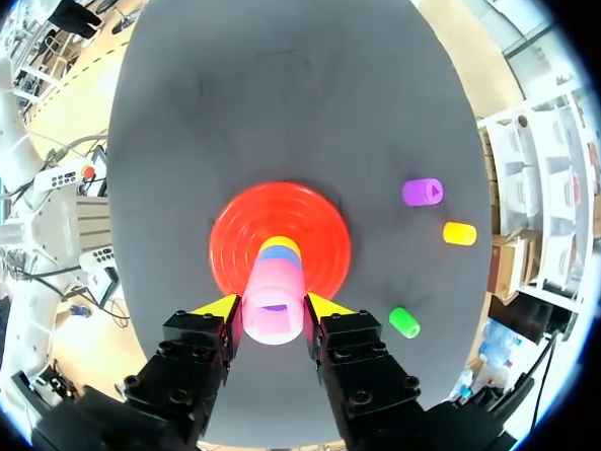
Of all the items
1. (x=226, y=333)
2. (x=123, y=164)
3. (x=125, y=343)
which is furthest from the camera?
(x=125, y=343)

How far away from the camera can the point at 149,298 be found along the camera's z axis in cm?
25.9

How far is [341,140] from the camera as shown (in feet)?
0.843

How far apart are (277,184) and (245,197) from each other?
3.7 cm

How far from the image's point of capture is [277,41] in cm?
23.7

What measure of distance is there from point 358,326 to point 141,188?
316 mm

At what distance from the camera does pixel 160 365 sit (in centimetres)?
5.9

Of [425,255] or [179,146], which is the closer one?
[179,146]

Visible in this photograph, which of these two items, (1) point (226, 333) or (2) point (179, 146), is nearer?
(1) point (226, 333)

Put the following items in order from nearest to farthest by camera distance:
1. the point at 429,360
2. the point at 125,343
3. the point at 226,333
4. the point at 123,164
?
the point at 226,333, the point at 123,164, the point at 429,360, the point at 125,343

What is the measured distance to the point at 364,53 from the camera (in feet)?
0.808

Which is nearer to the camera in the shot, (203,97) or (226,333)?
(226,333)

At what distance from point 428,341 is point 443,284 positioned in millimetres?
111

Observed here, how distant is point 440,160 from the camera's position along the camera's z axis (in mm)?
268

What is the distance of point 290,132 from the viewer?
0.828 feet

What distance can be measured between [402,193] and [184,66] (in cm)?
37.9

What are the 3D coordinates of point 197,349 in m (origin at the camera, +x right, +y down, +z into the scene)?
(-0.043, 0.055, 0.074)

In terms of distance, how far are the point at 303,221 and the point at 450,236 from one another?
22.9 centimetres

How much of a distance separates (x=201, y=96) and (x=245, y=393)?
488 mm

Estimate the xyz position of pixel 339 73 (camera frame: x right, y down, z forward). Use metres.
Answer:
(0.061, -0.217, 0.248)

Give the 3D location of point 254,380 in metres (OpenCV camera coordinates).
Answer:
(-0.068, 0.259, 0.282)

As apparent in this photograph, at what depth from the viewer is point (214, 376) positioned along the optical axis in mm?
65

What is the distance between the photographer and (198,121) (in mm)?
242
